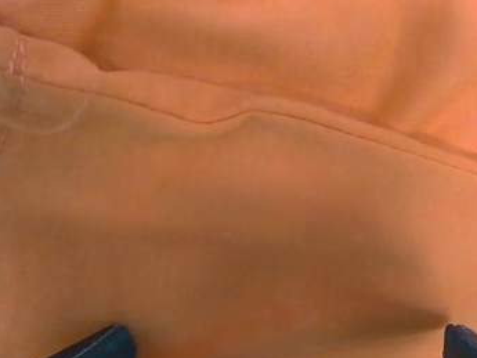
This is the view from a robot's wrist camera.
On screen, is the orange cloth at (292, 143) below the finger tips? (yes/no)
no
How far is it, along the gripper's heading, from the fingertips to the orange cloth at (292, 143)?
0.030 m
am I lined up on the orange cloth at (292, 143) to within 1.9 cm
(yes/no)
no
